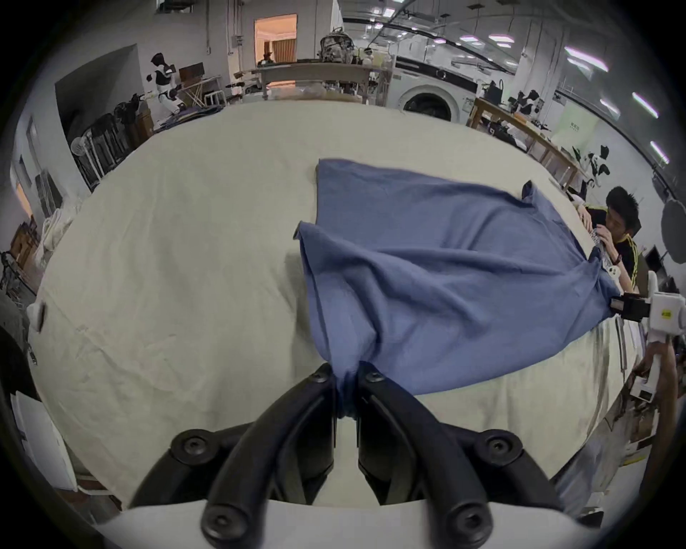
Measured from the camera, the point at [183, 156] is 312 mm away.
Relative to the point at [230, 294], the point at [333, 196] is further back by 76 mm.
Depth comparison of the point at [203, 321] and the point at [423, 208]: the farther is the point at [423, 208].
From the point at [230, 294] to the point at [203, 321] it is 37 mm.
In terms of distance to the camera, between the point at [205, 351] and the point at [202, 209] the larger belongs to the point at [202, 209].
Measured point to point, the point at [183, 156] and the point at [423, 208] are 503 mm apart.
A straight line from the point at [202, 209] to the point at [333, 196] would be 183 mm long.
